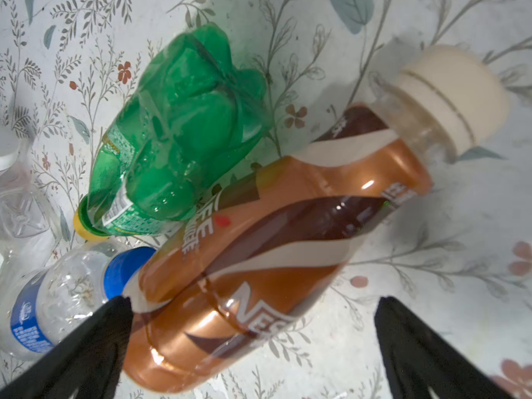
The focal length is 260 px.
the green bottle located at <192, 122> L/R of the jaws: left
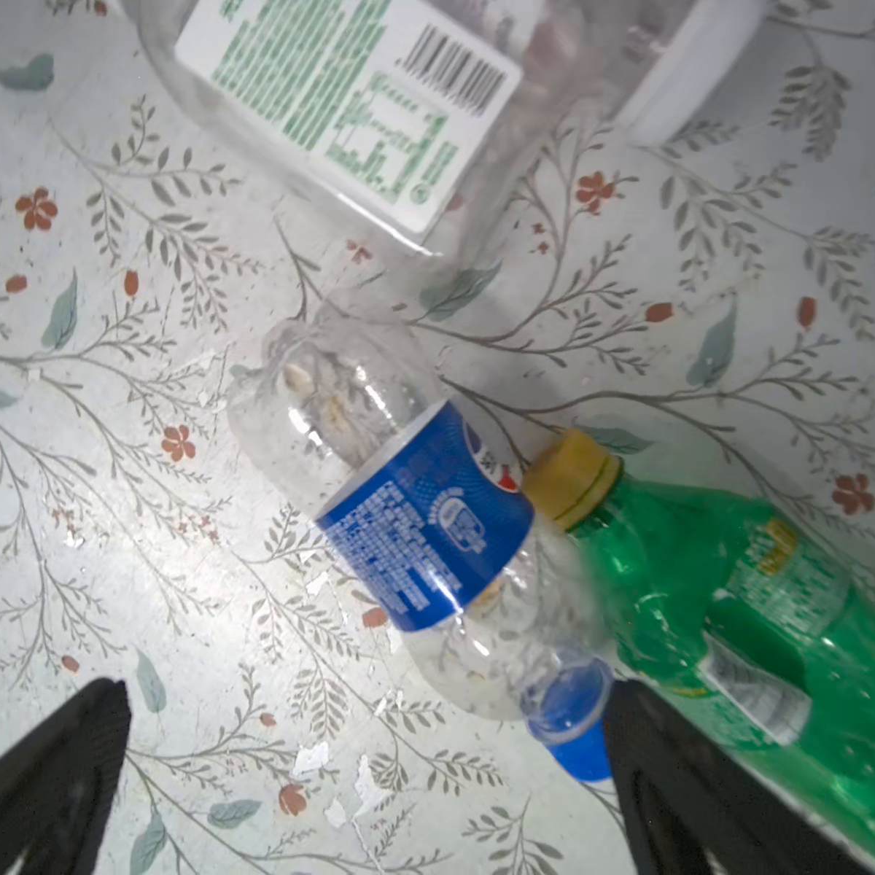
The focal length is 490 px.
the green bottle L/R of the jaws: right
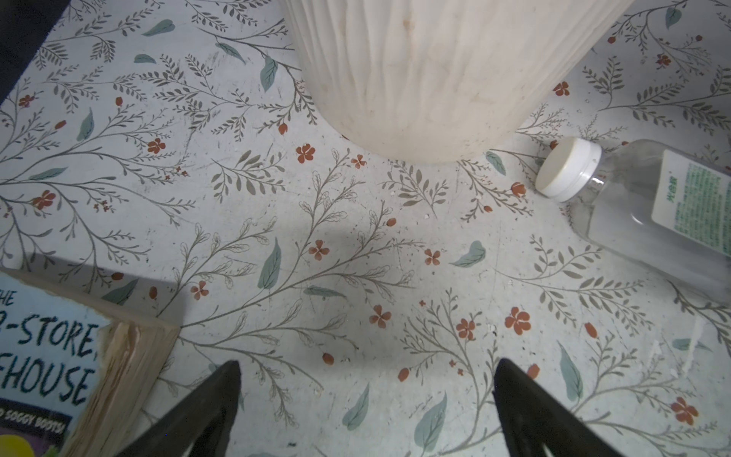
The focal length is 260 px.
the bottle located at <648, 198> L/R of the jaws: right
